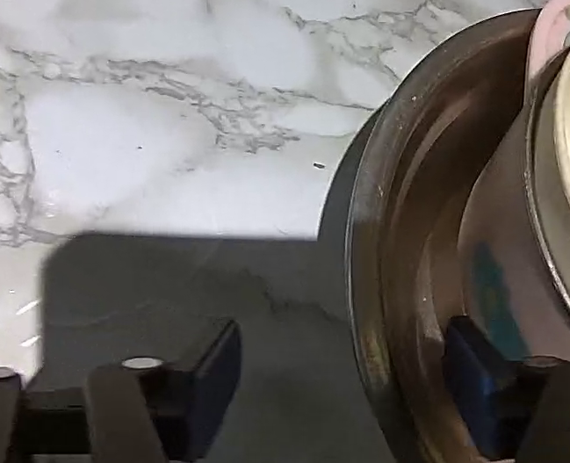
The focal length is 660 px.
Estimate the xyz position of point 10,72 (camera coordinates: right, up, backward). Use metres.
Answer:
(-0.098, 0.054, -0.214)

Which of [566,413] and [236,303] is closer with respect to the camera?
[566,413]

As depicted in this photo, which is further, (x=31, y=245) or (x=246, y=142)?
(x=246, y=142)

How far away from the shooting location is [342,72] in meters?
0.239

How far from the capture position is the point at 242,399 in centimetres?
19.6

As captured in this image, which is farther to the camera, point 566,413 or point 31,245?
point 31,245

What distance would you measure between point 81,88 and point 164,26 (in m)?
0.039

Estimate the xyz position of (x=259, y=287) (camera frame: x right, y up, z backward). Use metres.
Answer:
(-0.008, -0.018, -0.208)

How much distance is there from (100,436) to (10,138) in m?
0.154

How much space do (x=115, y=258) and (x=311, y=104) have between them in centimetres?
8.8

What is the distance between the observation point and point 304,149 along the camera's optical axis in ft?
0.741

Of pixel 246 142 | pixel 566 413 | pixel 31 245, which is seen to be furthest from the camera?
pixel 246 142

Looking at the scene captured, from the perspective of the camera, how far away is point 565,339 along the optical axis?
0.438 feet

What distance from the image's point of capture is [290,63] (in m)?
0.236

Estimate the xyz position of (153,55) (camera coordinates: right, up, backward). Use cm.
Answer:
(-4.8, 6.2, -22.6)

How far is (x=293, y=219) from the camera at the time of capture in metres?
0.217

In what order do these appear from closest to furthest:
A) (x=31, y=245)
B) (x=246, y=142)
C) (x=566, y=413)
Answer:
(x=566, y=413)
(x=31, y=245)
(x=246, y=142)

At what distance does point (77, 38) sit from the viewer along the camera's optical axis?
0.731 feet

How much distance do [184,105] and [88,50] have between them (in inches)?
1.65

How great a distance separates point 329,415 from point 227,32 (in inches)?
5.52

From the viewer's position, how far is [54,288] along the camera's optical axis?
0.195 m

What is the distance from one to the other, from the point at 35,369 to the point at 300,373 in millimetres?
81

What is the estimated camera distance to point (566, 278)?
0.129 metres
